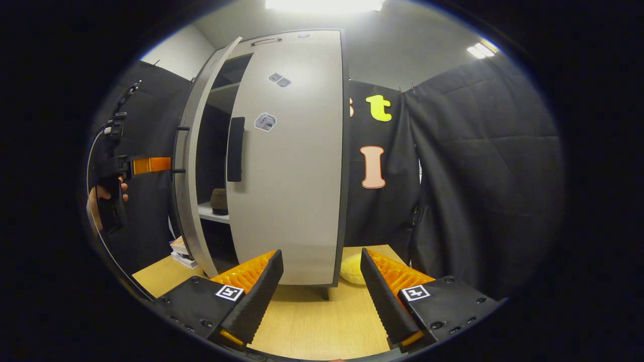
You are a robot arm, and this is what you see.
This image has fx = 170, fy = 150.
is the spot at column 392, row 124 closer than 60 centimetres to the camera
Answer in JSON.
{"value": false}

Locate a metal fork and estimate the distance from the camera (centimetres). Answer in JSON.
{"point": null, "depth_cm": null}

